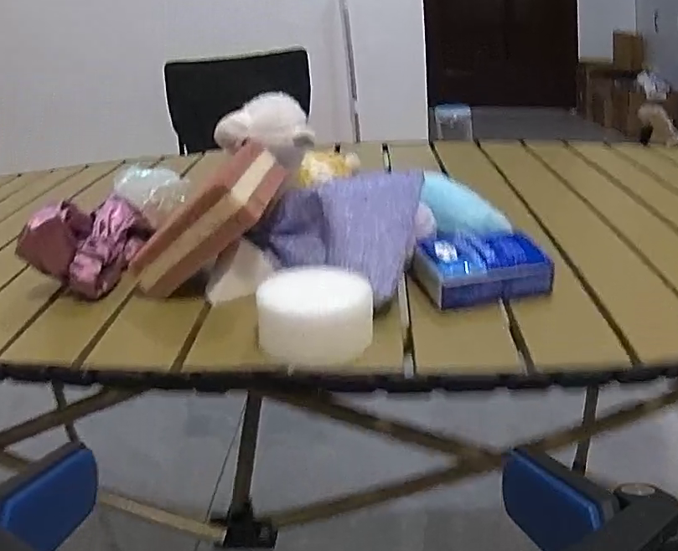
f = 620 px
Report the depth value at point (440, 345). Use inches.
12.6 in.
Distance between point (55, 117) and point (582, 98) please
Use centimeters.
331.6 cm.
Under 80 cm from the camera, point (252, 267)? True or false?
True.
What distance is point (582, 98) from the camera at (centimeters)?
388.2 cm.
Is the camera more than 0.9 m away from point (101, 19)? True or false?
True.
